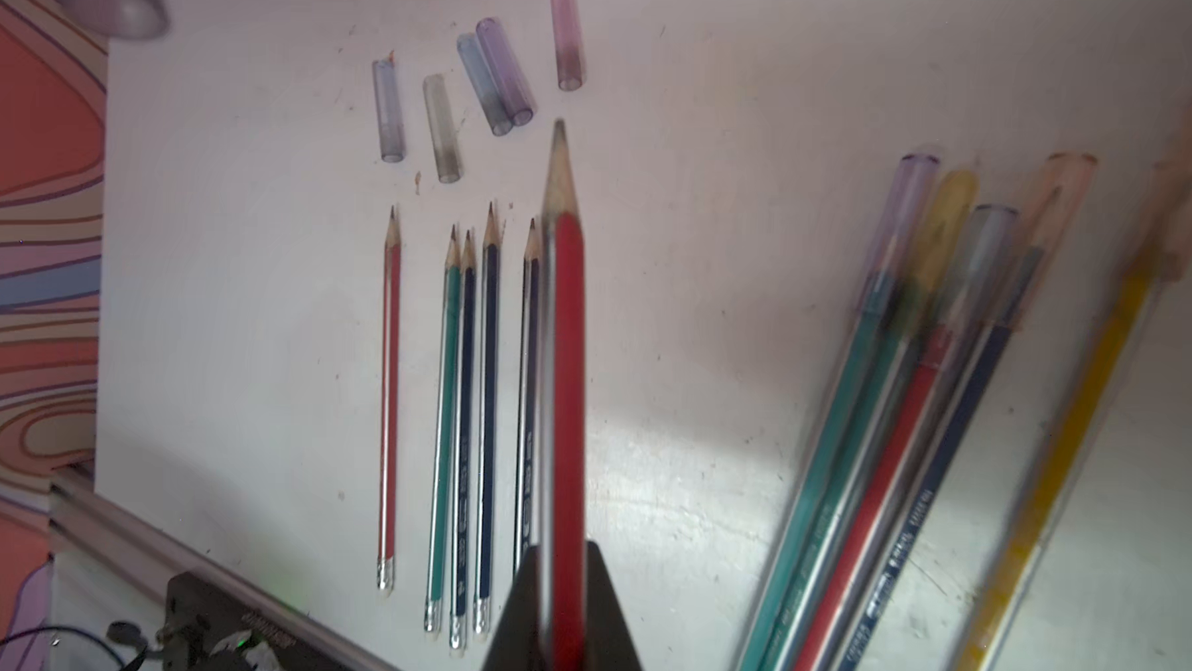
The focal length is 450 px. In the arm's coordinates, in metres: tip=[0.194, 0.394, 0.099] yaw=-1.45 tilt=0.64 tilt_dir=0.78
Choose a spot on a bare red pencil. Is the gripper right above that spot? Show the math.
Bare red pencil: pixel (391, 328)
Going straight down, the gripper lands at: (570, 567)
Error right in the image ≈ -0.141 m
Error up in the image ≈ 0.046 m
Image right, in the arm's axes = (cos(yaw), sin(yaw)) = (cos(-1.45), sin(-1.45)) = (0.121, -0.993)
Image up, in the arm's axes = (-sin(yaw), cos(yaw)) = (0.993, 0.121)
Move = error right × image right + error up × image up = -0.141 × (0.121, -0.993) + 0.046 × (0.993, 0.121) = (0.029, 0.146) m
New position = tip + move = (0.194, 0.394) + (0.029, 0.146) = (0.223, 0.540) m
Distance to move = √(0.029² + 0.146²) = 0.149 m
Lined up (within 0.02 m)? 0.149 ≥ 0.02, so no
